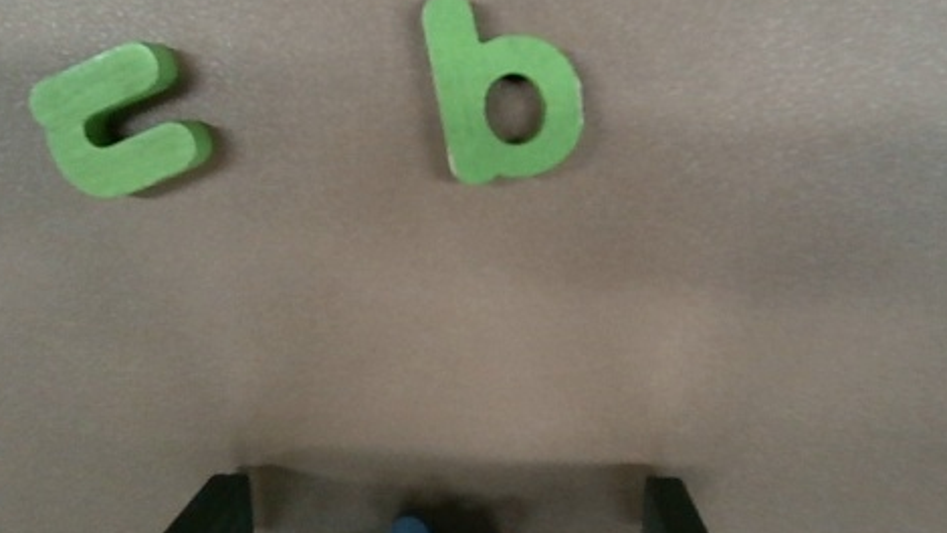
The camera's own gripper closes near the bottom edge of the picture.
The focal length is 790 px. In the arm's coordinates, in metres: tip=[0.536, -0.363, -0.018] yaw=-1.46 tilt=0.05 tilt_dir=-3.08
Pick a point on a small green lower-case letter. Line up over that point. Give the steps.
Small green lower-case letter: pixel (469, 63)
Spot straight below the gripper: (446, 530)
Gap right in the image ≈ 0.009 m
Gap up in the image ≈ 0.095 m
Image right, in the arm's axes = (cos(yaw), sin(yaw)) = (cos(-1.46), sin(-1.46)) = (0.111, -0.994)
Image up, in the arm's axes = (-sin(yaw), cos(yaw)) = (0.994, 0.111)
Move = gap right · image right + gap up · image up = 0.009 · (0.111, -0.994) + 0.095 · (0.994, 0.111) = (0.095, 0.002) m
Target = tip + move = (0.536, -0.363) + (0.095, 0.002) = (0.631, -0.361) m
Distance to move = √(0.095² + 0.002²) = 0.095 m
Lined up already (within 0.02 m)? 0.095 ≥ 0.02, so no
